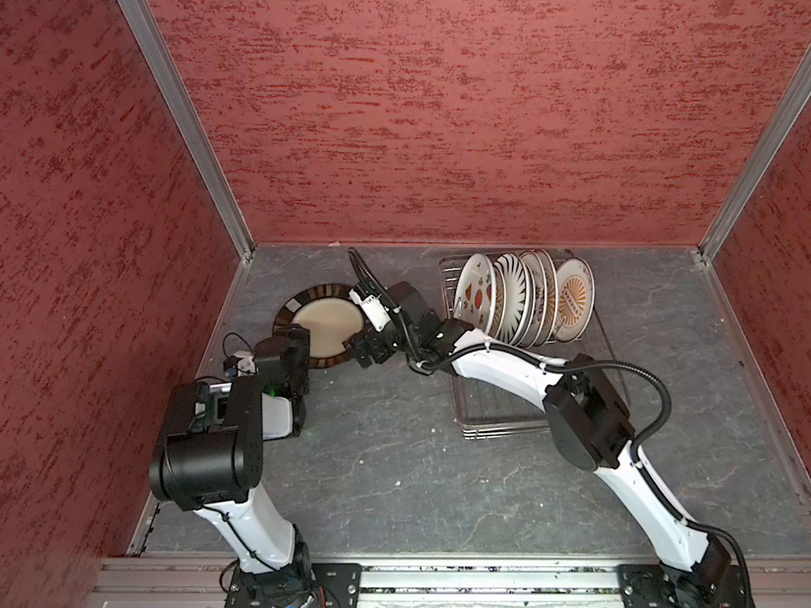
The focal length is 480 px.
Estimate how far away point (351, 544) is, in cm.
79.9
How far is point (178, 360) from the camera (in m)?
0.994
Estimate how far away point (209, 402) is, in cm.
56.0
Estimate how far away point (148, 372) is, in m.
0.889
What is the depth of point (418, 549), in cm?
79.1
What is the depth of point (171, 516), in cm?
83.3
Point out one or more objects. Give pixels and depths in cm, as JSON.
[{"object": "aluminium base rail", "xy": [389, 592], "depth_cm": 76.5}, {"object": "white rear sunburst plate", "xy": [576, 291], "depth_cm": 101.1}]
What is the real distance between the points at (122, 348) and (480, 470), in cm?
65.1
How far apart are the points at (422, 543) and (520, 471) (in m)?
0.210
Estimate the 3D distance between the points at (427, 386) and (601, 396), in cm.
44.9
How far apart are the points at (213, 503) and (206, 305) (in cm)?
69.5
